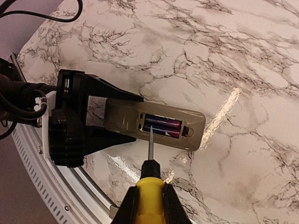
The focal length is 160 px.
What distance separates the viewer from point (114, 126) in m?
0.21

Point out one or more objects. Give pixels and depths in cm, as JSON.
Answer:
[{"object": "batteries", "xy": [163, 126], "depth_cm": 18.9}, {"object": "yellow-handled screwdriver", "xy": [149, 191], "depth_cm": 8.2}]

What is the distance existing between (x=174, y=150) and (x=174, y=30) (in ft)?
0.67

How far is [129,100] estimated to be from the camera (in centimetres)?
20.2

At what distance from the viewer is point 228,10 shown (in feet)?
0.80

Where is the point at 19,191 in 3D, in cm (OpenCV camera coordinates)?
(-30.6, 19.6, 27.1)

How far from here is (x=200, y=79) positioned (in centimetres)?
22.3

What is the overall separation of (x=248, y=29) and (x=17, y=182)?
0.59m

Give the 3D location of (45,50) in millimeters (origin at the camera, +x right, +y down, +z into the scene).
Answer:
(-280, -168, 369)

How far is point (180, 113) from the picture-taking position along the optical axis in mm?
183

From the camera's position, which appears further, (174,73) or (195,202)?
(174,73)

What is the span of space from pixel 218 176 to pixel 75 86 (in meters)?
0.20

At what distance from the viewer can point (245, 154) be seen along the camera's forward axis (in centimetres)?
17.9

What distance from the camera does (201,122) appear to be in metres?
0.18

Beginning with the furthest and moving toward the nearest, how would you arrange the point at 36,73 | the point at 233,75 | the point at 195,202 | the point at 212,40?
the point at 36,73 > the point at 212,40 > the point at 233,75 > the point at 195,202

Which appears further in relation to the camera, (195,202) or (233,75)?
(233,75)

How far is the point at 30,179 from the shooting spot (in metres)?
0.27

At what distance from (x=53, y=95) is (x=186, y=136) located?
0.505 ft
